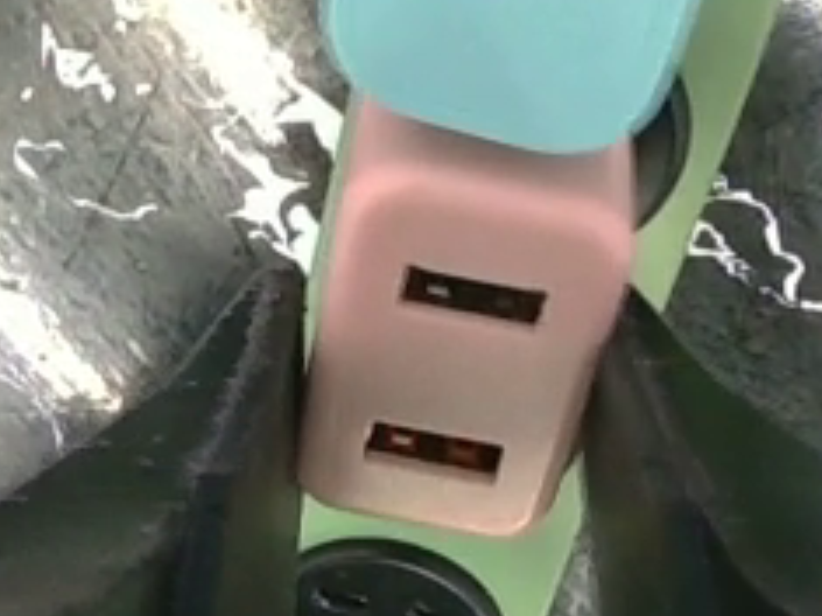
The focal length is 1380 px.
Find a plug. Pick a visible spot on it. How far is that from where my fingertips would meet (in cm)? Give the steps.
Where the fingertips would meet: at (445, 309), depth ≈ 14.9 cm
Plug: at (484, 257), depth ≈ 12.0 cm
Forward = object depth - fingertip depth = 12.0 - 14.9 = -2.9 cm
Right of the fingertips ≈ 0.4 cm
Down from the fingertips ≈ -0.8 cm
Straight-line distance = √(forward² + right² + down²) = √((-2.9)² + 0.4² + (-0.8)²) = 3.0 cm
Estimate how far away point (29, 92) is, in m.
0.202
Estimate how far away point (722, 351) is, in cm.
21.5
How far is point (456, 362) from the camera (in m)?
0.127
